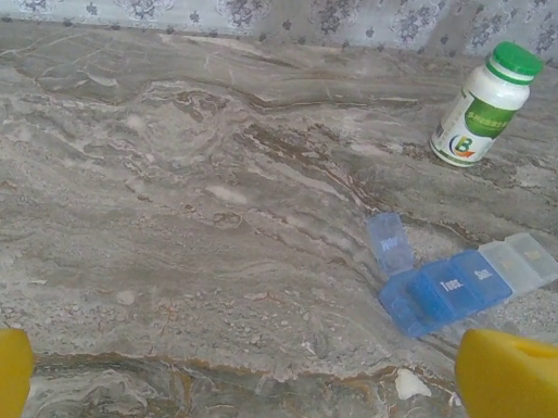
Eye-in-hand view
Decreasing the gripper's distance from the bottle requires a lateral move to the right.
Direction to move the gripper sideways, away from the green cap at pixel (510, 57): left.
